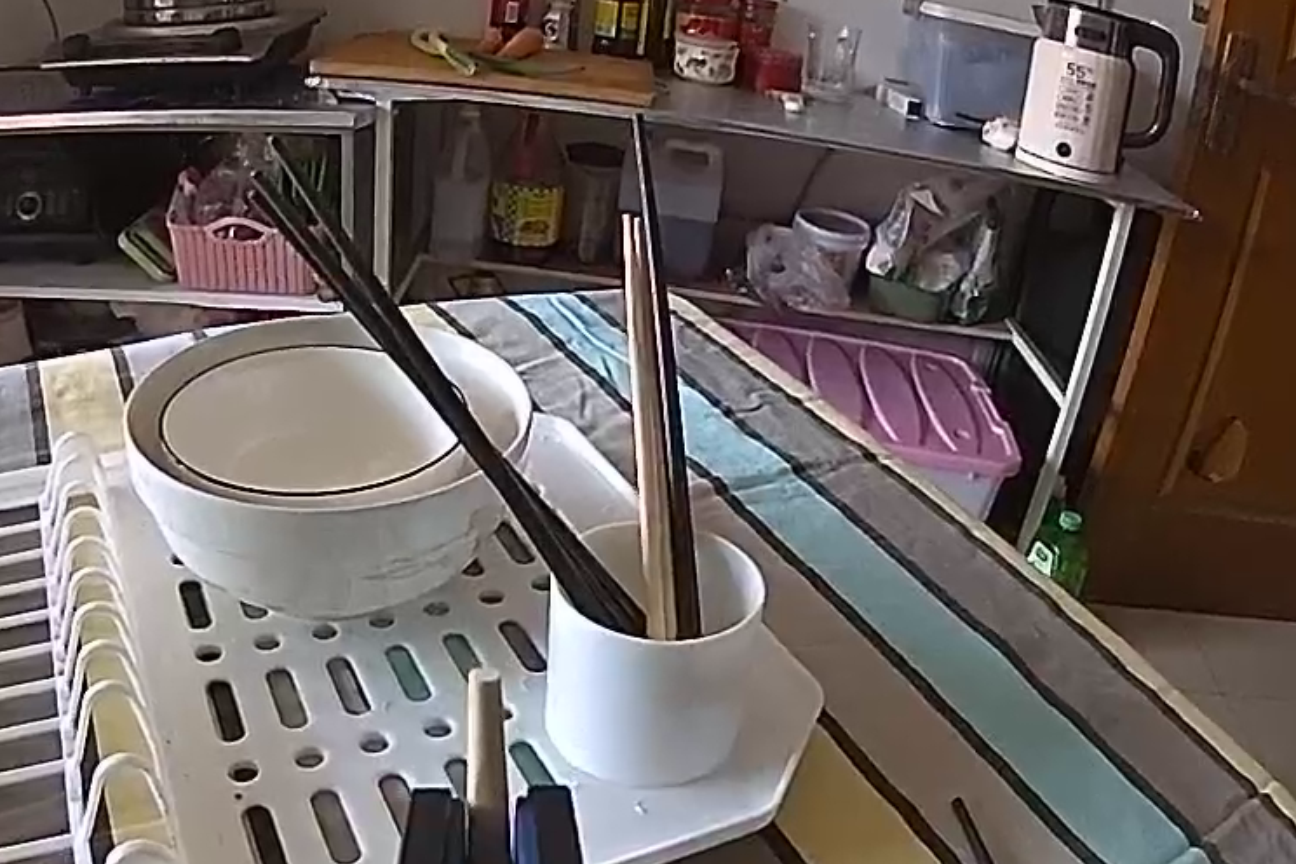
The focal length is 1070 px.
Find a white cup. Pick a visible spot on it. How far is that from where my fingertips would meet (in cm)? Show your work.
Where the fingertips would meet: pixel (494, 822), depth ≈ 13.1 cm
White cup: pixel (640, 711), depth ≈ 32.2 cm
Ahead = object depth − fingertip depth = 32.2 − 13.1 = 19.1 cm
Right of the fingertips ≈ 4.4 cm
Down from the fingertips ≈ 1.7 cm
Total distance = √(ahead² + right² + down²) = √(19.1² + 4.4² + 1.7²) = 19.7 cm
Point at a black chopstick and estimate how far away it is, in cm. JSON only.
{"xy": [678, 530], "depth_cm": 35.4}
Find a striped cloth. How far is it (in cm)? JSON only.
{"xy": [1122, 814], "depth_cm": 34.6}
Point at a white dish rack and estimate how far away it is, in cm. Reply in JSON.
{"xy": [9, 767], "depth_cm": 33.1}
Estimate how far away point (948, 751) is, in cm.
37.4
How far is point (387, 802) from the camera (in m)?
0.335
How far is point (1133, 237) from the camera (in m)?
1.328
